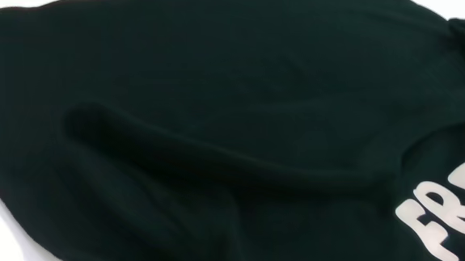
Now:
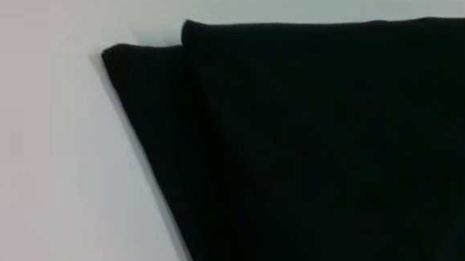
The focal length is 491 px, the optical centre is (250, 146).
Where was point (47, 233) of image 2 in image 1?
out of view
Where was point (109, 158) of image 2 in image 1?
out of view
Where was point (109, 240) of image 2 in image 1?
out of view
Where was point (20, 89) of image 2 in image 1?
out of view
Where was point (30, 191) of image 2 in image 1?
out of view
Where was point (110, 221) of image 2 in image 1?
out of view
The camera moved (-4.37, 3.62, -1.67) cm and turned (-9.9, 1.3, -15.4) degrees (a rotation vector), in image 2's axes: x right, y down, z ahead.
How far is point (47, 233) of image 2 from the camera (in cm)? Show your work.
Match in image 1: out of view, so can't triangulate
Estimated depth ≈ 19.9 cm
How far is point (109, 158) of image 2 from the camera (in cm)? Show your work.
Match in image 1: out of view, so can't triangulate
Estimated depth ≈ 22.9 cm
